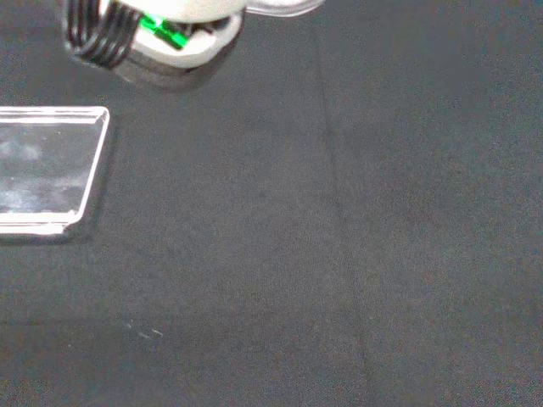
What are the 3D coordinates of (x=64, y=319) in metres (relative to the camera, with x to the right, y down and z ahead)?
(-0.102, 0.056, 0.255)

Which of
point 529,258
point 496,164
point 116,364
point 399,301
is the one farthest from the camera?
point 496,164

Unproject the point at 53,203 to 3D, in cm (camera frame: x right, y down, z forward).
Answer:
(-12.7, -0.1, 30.2)

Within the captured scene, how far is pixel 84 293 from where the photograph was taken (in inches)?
10.41

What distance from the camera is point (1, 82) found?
14.80 inches

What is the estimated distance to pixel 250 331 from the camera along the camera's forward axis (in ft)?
0.829

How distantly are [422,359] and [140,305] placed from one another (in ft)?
0.457

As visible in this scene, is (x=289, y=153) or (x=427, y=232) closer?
(x=427, y=232)

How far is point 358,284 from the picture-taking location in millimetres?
272

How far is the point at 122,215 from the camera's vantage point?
0.299 meters

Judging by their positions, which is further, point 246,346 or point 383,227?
point 383,227

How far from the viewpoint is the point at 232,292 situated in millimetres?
267

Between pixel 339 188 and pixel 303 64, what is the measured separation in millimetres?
132

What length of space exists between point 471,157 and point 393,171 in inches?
2.15

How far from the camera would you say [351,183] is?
32.0cm

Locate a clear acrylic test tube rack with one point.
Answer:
[47,177]

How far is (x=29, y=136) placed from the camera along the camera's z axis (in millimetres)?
337
